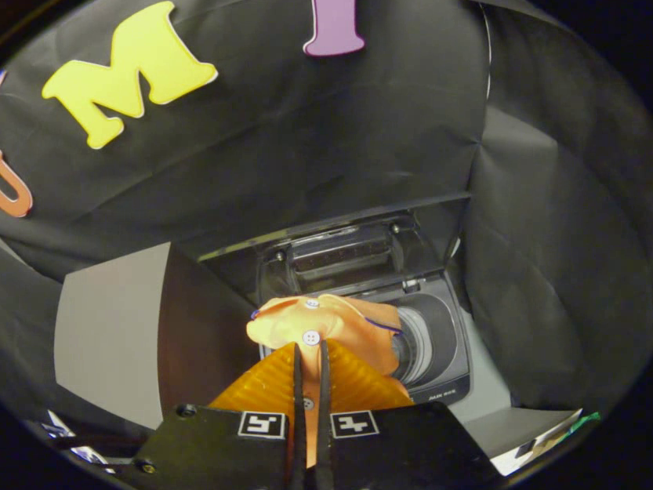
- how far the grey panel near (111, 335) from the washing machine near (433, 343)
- That's roughly 586mm.
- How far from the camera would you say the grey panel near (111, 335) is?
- The grey panel near (111, 335) sits about 233mm away.
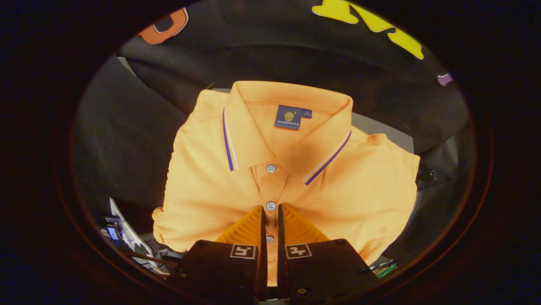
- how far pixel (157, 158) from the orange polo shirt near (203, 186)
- That's roughly 770mm.
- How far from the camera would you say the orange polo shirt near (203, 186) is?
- The orange polo shirt near (203, 186) sits about 133mm away.
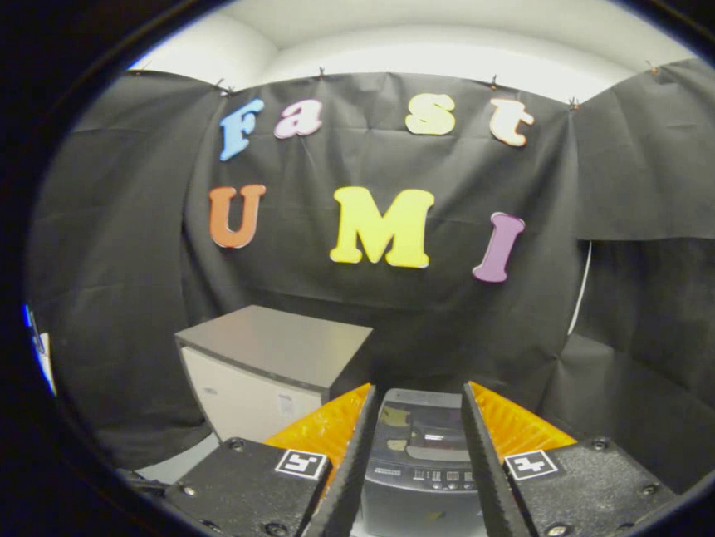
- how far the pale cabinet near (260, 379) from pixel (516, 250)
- That's roughly 915mm.
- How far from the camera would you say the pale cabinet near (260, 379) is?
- The pale cabinet near (260, 379) sits about 393mm away.
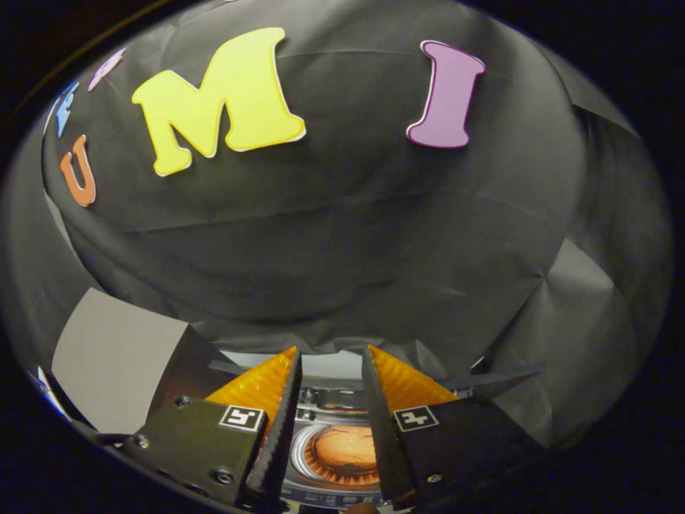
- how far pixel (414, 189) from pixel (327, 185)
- That's roughly 186mm.
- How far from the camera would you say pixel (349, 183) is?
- Pixel (349, 183) sits about 445mm away.
